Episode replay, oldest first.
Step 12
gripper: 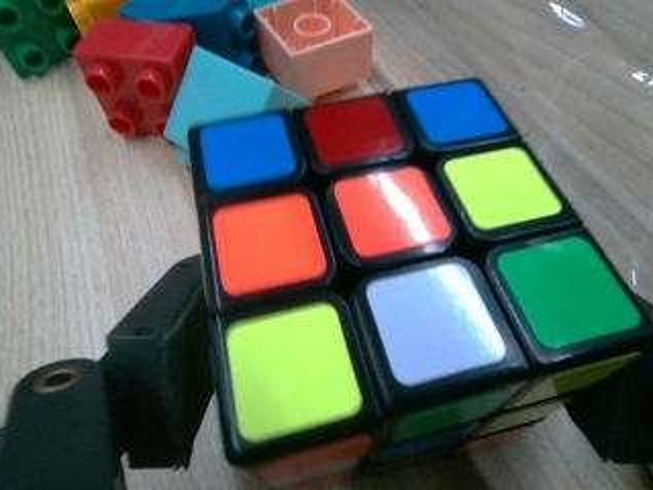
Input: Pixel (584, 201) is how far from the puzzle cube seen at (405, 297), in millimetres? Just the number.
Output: 112
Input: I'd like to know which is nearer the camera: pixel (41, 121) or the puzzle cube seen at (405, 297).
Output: puzzle cube seen at (405, 297)
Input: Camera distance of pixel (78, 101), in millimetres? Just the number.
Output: 169
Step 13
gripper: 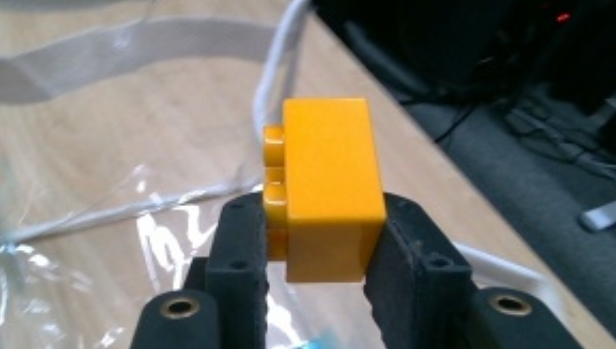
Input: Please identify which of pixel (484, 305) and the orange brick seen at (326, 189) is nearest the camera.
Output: pixel (484, 305)
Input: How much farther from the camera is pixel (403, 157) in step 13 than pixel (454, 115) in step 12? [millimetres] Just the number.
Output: 415
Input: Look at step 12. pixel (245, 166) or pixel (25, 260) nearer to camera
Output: pixel (245, 166)
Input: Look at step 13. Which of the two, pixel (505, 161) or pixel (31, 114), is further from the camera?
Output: pixel (505, 161)
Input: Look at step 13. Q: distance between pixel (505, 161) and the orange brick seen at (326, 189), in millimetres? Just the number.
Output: 1666
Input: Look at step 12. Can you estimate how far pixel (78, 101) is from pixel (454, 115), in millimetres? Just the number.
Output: 156
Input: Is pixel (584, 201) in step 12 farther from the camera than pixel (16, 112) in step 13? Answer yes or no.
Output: No.
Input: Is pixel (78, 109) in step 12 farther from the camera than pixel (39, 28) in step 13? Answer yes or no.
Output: No.
